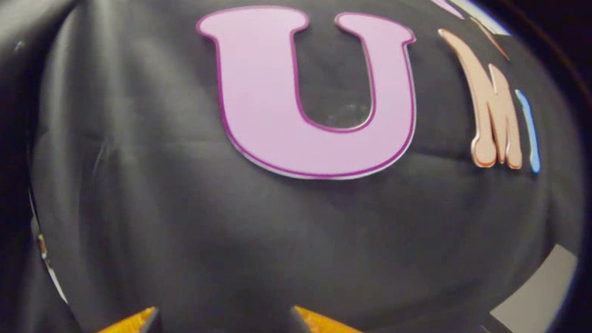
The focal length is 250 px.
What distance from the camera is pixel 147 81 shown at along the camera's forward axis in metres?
0.276

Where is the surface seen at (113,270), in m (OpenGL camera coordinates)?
(-0.251, -0.160, -0.245)

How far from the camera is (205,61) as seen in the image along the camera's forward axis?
29.8cm

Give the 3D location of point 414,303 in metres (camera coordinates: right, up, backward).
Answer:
(0.247, -0.267, -0.361)

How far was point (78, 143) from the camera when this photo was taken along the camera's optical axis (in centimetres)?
23.0

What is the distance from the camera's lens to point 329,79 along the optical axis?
329mm

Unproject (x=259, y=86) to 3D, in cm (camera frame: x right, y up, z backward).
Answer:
(-4.1, 12.3, -31.2)

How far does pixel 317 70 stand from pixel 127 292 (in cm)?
45.9

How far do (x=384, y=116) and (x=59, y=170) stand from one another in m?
0.454

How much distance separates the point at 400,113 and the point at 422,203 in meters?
0.159

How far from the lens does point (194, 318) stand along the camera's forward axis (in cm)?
27.6

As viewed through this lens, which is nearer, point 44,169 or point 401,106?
point 44,169

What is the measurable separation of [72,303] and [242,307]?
0.899ft

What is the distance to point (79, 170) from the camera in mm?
231

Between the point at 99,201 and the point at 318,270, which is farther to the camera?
the point at 318,270

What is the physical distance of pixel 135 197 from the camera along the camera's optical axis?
0.273 m

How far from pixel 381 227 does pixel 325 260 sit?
0.334 ft

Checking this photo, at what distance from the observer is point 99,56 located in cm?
24.1

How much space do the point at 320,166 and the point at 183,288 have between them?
0.279 meters

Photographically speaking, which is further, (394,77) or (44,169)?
(394,77)

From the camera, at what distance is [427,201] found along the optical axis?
36.3 cm
